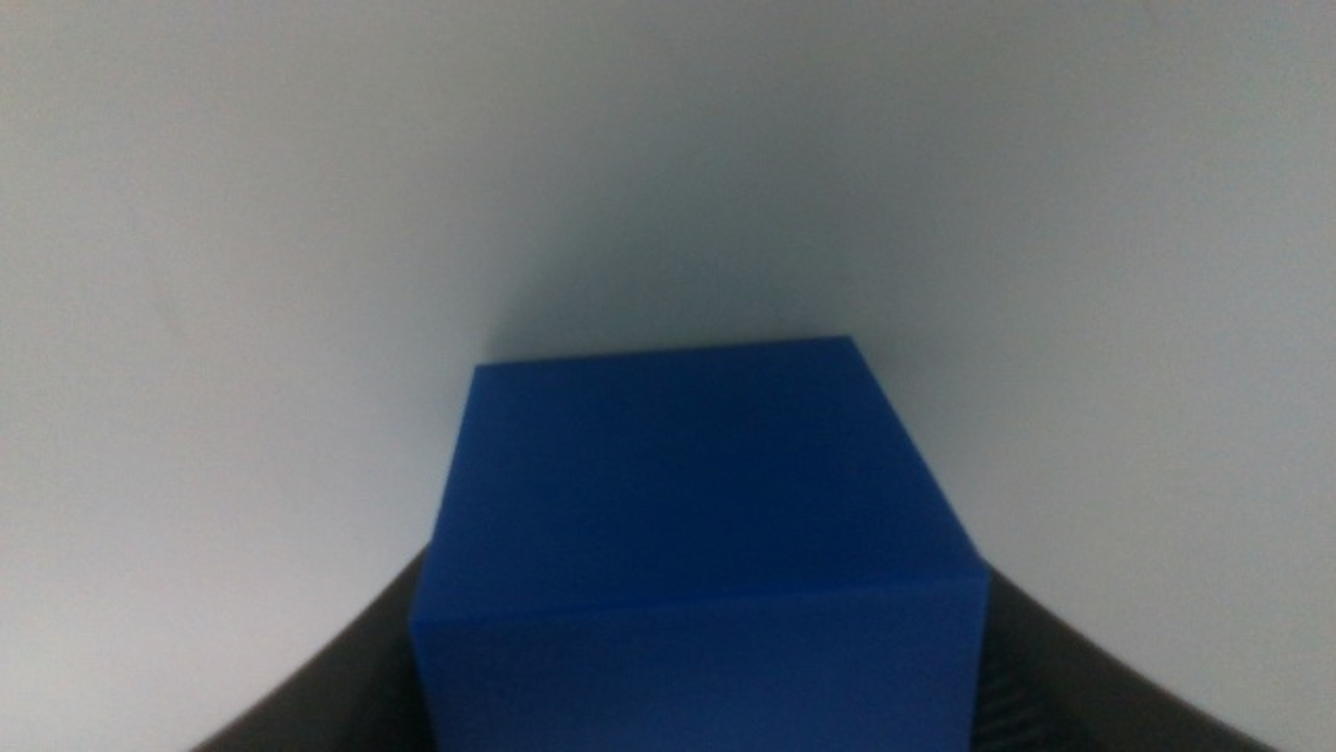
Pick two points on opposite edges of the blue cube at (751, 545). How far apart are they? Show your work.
True size ≈ 4.9 cm
Opposite edges: (431, 545), (969, 545)
Size in the image = 969 − 431 = 538 px
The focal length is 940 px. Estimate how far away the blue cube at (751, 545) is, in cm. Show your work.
Depth = focal length × true size / size in the image = 940 × 4.9 / 538 = 8.6 cm
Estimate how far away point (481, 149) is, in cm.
11.2
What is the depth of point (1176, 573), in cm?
16.0
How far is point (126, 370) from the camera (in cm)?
11.9
